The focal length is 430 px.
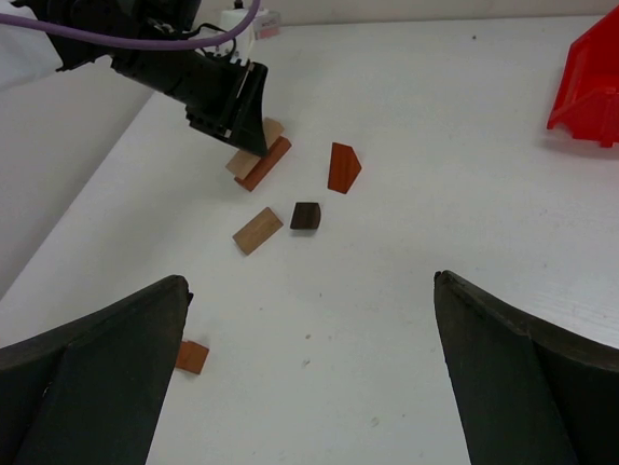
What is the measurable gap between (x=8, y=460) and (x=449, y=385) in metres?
0.360

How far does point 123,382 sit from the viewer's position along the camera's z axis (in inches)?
4.13

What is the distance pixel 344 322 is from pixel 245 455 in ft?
0.523

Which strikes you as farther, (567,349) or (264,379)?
(264,379)

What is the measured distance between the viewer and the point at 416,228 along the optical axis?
0.459 m

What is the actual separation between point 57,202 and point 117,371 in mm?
761

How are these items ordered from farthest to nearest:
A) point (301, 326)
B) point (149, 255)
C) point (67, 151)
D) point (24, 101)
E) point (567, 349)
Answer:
point (67, 151)
point (24, 101)
point (149, 255)
point (301, 326)
point (567, 349)

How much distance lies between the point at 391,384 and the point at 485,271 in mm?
140

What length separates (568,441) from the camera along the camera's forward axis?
0.065 m

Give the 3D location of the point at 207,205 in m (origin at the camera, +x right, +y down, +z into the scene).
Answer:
(-0.143, -0.038, 0.607)

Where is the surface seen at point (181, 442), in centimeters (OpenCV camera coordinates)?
(-13.2, 21.8, 44.5)

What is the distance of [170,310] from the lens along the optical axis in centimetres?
13.6

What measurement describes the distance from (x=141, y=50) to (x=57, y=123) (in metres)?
0.425

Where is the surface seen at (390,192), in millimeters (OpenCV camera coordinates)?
(95, -47, 495)

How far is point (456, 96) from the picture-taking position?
1.728ft

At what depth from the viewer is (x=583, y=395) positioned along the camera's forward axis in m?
0.061

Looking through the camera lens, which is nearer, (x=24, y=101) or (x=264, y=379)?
(x=264, y=379)

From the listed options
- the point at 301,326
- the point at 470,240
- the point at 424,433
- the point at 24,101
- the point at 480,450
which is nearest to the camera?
the point at 480,450

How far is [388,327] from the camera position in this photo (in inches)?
16.45

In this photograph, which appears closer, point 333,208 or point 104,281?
point 333,208

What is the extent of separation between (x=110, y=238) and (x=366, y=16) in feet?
1.723

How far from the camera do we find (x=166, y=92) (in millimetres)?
443

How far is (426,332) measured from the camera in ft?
1.313
